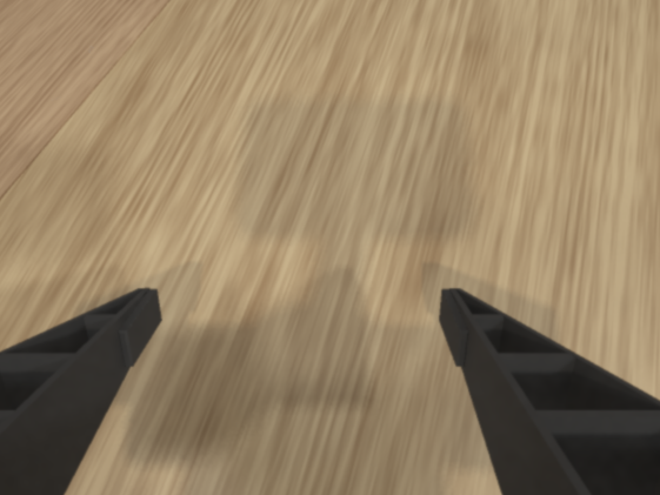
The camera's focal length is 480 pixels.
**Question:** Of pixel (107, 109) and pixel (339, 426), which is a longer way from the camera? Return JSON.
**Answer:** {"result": "pixel (107, 109)"}

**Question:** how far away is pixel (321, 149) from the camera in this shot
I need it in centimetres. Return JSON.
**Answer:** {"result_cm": 20.4}

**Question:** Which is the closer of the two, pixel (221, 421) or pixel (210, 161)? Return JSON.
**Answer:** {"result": "pixel (221, 421)"}

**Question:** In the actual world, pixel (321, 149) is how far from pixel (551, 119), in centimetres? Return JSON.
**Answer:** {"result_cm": 10.1}

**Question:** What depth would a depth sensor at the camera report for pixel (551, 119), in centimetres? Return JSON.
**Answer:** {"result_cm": 20.6}

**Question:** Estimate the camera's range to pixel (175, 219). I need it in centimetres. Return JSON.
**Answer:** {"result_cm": 19.3}

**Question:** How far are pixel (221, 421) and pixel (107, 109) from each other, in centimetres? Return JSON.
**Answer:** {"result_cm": 14.6}

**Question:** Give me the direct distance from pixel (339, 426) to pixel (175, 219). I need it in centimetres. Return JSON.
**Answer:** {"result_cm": 10.1}

